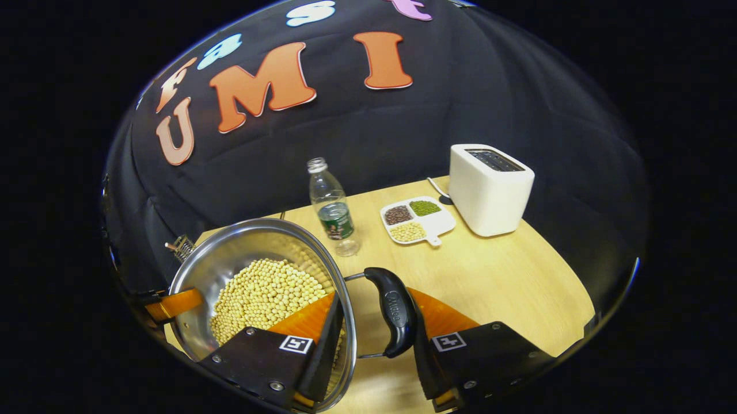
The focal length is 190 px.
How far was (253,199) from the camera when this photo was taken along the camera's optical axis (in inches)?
22.27

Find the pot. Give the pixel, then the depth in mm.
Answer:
(230, 259), 201 mm

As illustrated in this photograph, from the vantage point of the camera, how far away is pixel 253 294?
6.84 inches

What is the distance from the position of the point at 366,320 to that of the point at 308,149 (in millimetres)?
527

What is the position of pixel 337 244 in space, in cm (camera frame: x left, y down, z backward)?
(6.0, 6.9, -33.6)

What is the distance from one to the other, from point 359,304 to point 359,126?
20.72 inches

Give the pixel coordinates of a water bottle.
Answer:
[334, 207]

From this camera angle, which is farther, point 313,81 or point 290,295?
point 313,81

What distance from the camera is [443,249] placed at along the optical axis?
329mm

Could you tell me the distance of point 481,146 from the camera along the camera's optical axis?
0.365 meters

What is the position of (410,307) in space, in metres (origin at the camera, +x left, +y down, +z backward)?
(-0.026, 0.071, -0.103)

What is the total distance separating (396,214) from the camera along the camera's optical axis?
43.8 centimetres

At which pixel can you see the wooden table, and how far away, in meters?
(518, 276), 0.226 meters

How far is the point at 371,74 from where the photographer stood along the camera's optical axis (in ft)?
1.329

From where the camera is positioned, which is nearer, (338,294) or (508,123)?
(338,294)

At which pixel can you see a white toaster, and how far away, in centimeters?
[489, 190], 26.7 centimeters

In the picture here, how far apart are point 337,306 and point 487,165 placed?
0.342 metres

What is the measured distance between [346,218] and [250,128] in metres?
0.463

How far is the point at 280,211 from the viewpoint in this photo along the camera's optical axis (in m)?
0.620

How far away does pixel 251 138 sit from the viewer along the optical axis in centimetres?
44.9

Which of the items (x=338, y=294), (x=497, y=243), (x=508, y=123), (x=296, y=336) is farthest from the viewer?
(x=508, y=123)
